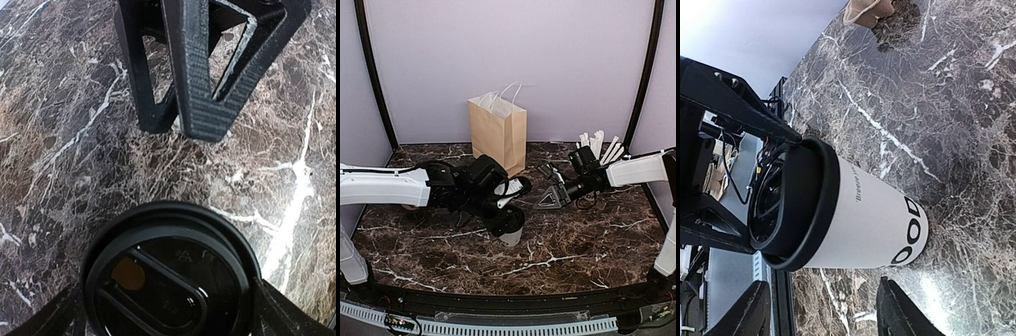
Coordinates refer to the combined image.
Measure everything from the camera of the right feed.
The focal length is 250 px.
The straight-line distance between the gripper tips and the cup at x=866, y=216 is 5 centimetres.
